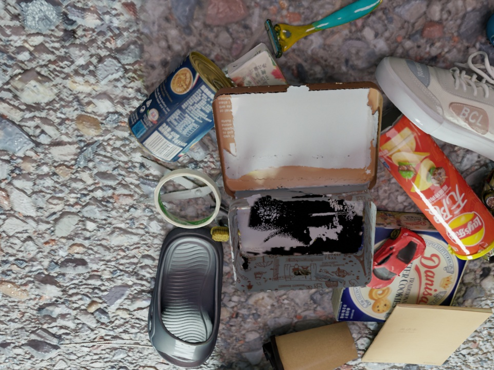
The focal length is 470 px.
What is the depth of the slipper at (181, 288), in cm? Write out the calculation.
Edge pixels: (190, 228), (180, 366)
Physical size across the line of sight ≈ 20.3 cm
Size in the image = sqrt((190 - 180)^2 + (366 - 228)^2) = 138 px
Depth = focal length * physical size / size in the image = 470 * 20.3 / 138 = 69.1 cm
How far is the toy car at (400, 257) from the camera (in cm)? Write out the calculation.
Edge pixels: (367, 285), (420, 236)
Physical size across the line of sight ≈ 10.1 cm
Size in the image = sqrt((420 - 367)^2 + (285 - 236)^2) = 72 px
Depth = focal length * physical size / size in the image = 470 * 10.1 / 72 = 65.9 cm
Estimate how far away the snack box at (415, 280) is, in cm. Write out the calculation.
Edge pixels: (333, 291), (456, 290)
Physical size across the line of sight ≈ 18.7 cm
Size in the image = sqrt((456 - 333)^2 + (291 - 290)^2) = 123 px
Depth = focal length * physical size / size in the image = 470 * 18.7 / 123 = 71.5 cm
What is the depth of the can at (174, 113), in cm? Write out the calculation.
Edge pixels: (221, 69), (144, 148)
Physical size across the line of sight ≈ 12.6 cm
Size in the image = sqrt((221 - 144)^2 + (148 - 69)^2) = 110 px
Depth = focal length * physical size / size in the image = 470 * 12.6 / 110 = 53.8 cm
